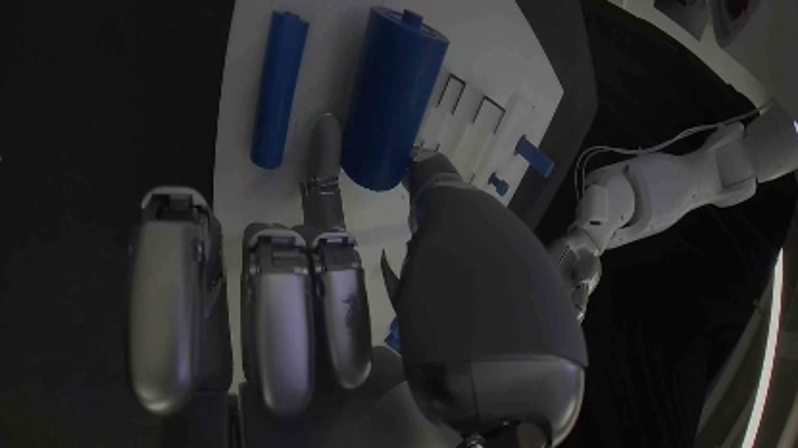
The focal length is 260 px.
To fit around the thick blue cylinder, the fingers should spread three centimetres.
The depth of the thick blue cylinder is ten centimetres.
